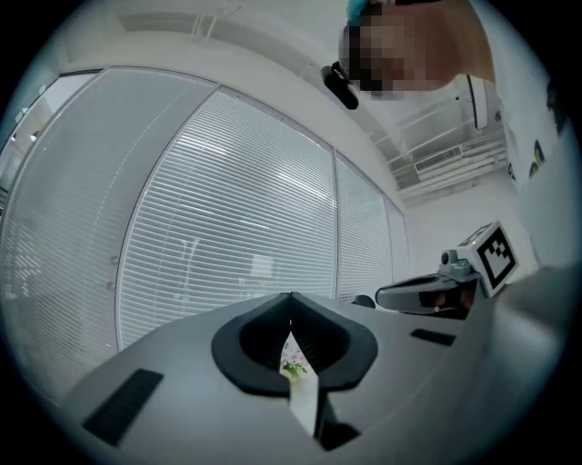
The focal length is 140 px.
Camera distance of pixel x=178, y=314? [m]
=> Somewhere near 0.369 m.
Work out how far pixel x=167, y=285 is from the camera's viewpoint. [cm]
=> Approximately 37.4 cm.
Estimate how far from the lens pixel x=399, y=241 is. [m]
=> The depth is 1.854 m.
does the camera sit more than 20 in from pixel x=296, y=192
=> Yes
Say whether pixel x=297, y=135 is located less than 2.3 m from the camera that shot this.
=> Yes
